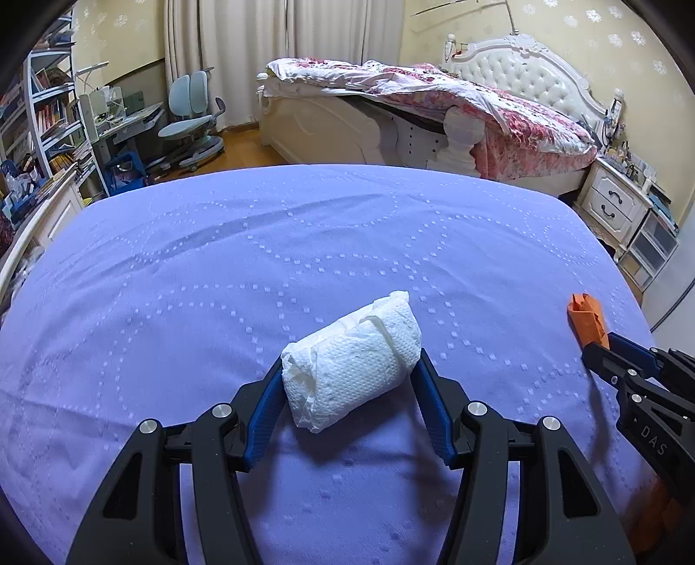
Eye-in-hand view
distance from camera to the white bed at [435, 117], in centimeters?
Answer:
48.5
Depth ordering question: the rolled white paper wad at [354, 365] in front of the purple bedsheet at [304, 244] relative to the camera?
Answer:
Yes.
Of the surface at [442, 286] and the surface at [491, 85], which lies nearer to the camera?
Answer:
surface at [442, 286]
